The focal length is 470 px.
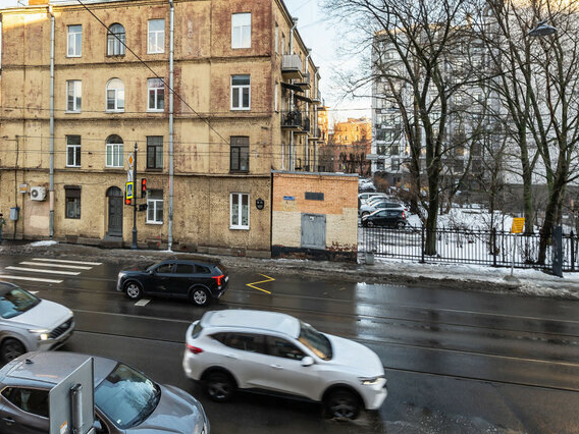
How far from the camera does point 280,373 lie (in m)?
8.66

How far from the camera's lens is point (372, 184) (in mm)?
72186

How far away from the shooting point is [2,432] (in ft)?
19.6

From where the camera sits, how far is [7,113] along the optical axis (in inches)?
1003

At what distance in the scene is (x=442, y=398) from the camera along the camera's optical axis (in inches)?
380

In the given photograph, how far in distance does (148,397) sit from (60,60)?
2464cm

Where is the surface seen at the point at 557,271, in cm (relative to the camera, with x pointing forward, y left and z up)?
(2270, -1125, -225)

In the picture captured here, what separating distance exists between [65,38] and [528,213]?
27.8m

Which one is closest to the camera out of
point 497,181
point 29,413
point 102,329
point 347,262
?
point 29,413

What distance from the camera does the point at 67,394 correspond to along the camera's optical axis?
353 cm

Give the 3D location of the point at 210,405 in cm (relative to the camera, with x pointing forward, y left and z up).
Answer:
(860, 147, -340)

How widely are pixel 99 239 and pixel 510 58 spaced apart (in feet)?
77.2

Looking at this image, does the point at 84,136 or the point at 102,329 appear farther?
the point at 84,136

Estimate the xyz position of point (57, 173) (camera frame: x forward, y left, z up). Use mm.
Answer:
(25673, 13617, 2529)

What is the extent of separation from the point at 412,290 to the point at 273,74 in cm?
1338

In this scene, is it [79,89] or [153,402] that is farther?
[79,89]

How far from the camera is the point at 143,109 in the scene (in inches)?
991

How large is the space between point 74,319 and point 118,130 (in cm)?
1563

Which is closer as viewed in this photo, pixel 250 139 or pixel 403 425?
pixel 403 425

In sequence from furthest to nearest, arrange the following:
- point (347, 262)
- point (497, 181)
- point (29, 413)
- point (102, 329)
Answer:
1. point (497, 181)
2. point (347, 262)
3. point (102, 329)
4. point (29, 413)

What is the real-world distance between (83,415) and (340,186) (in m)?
21.3

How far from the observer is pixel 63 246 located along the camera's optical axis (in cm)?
2478

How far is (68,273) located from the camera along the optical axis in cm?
1901
